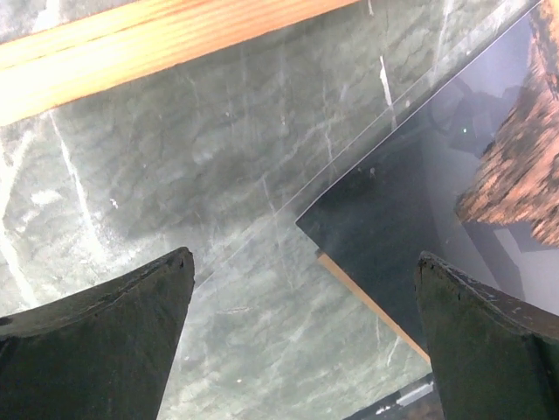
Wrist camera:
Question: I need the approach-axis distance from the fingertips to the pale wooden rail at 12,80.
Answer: 3.0 cm ahead.

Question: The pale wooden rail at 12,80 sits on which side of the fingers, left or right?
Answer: It's left for the pale wooden rail at 12,80.

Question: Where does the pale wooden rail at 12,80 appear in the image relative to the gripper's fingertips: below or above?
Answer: The pale wooden rail at 12,80 appears above the gripper's fingertips in the image.

